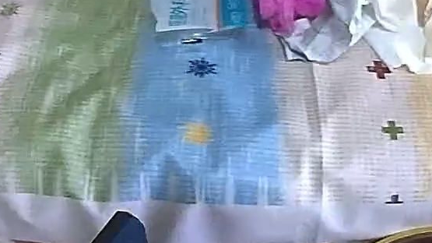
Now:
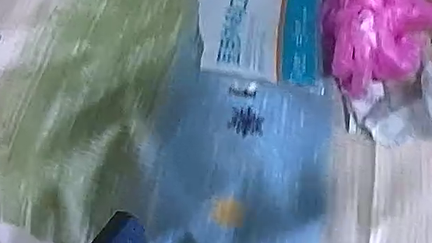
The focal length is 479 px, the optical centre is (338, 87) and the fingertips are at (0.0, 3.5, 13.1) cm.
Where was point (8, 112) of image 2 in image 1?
[14, 104]
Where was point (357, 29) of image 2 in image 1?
out of view
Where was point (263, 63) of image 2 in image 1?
[207, 24]
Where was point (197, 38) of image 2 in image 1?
[152, 19]
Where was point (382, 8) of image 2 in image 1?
out of view
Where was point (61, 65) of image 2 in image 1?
[51, 64]
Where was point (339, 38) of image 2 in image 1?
out of view
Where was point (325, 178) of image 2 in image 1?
[274, 96]
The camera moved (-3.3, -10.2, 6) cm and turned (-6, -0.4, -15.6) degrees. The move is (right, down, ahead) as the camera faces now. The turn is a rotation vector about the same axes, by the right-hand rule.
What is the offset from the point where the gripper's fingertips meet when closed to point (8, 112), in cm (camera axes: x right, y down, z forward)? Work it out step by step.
Same point in image 1: (14, 104)
Lens distortion: too large to triangulate
Depth by eye ≈ 24.5 cm
Right of the camera ≈ -20.4 cm
Down from the camera ≈ 1.6 cm
From the fingertips = (right, down, depth) - fingertips = (-20.4, 1.6, 24.5) - (0.0, 3.5, 13.1) = (-20.4, -1.9, 11.4) cm
Between the fingers? no
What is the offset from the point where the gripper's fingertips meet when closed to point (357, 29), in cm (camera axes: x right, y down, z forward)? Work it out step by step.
Same point in image 1: out of view, so can't triangulate
Depth by eye ≈ 31.2 cm
Right of the camera = (x - centre x) × depth / focal length = (357 - 338) × 31.2 / 479 = 1.2 cm
Down from the camera = (y - centre y) × depth / focal length = (29 - 87) × 31.2 / 479 = -3.8 cm
From the fingertips = (right, down, depth) - fingertips = (1.2, -3.8, 31.2) - (0.0, 3.5, 13.1) = (1.2, -7.3, 18.1) cm
Between the fingers? no
